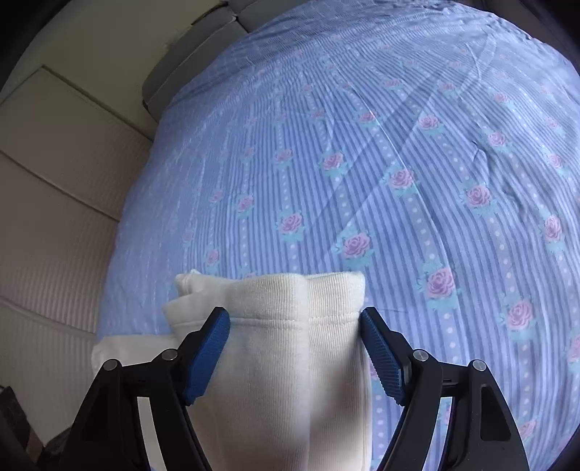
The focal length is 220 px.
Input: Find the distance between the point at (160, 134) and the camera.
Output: It's roughly 35.5in from the lens.
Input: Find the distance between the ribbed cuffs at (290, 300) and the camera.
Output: It's roughly 4.2in from the lens.
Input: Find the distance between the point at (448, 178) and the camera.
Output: It's roughly 5.1in from the lens.
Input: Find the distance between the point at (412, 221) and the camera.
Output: It's roughly 5.4in from the lens.
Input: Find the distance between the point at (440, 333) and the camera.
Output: It's roughly 4.1in from the lens.
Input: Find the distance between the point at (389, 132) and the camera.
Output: It's roughly 6.7in from the lens.
